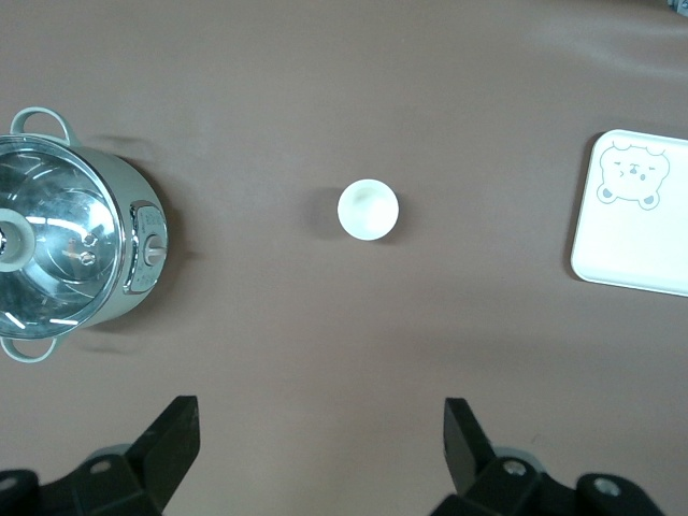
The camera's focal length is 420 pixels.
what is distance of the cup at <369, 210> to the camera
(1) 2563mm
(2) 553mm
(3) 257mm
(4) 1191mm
2

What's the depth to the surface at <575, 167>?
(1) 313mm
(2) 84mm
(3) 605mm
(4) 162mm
3

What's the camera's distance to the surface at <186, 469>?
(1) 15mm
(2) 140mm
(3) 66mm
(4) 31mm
2

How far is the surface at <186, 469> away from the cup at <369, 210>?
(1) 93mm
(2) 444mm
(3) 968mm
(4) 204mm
2

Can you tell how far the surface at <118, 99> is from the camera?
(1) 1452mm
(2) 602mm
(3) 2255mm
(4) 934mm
2

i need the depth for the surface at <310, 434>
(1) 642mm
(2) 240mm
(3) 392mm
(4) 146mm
1

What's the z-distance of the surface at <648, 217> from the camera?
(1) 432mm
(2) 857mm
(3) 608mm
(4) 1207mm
3

